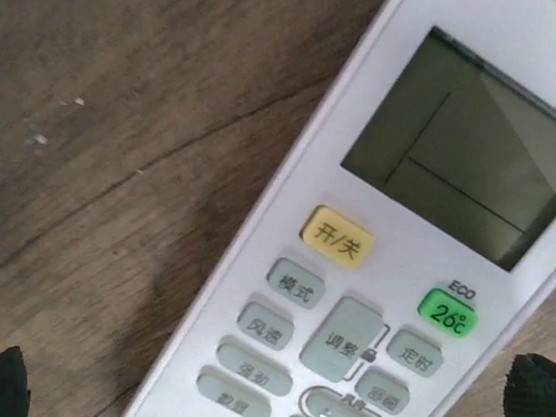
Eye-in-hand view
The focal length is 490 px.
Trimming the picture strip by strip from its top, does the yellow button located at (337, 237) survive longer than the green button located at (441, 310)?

no

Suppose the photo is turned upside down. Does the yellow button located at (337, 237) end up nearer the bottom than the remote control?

no

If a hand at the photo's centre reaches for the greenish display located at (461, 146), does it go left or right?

right

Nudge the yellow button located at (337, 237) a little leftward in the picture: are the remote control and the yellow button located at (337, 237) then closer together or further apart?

further apart

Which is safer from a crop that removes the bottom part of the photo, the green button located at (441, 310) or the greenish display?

the greenish display

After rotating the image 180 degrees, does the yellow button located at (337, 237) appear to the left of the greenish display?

no

